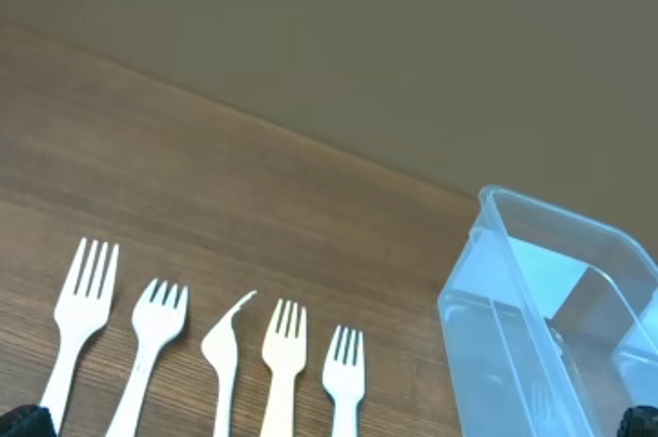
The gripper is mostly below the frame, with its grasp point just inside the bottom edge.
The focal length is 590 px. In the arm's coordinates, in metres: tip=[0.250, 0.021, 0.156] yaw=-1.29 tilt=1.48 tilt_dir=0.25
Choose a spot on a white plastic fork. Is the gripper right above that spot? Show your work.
White plastic fork: pixel (82, 303)
Going straight down, the gripper lands: below the image
Gap right in the image ≈ -0.088 m
Gap up in the image ≈ 0.189 m
Image right, in the arm's axes = (cos(yaw), sin(yaw)) = (cos(-1.29), sin(-1.29)) = (0.277, -0.961)
Image up, in the arm's axes = (-sin(yaw), cos(yaw)) = (0.961, 0.277)
Move = gap right * image right + gap up * image up = -0.088 * (0.277, -0.961) + 0.189 * (0.961, 0.277) = (0.157, 0.137) m
Goal = tip + move = (0.250, 0.021) + (0.157, 0.137) = (0.407, 0.158) m
Length of the move = sqrt(0.157^2 + 0.137^2) = 0.208 m
Lined up (within 0.02 m)? 0.208 >= 0.02, so no
